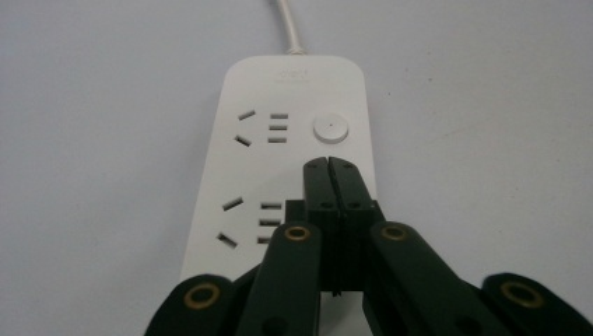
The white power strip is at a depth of 0.134 m.
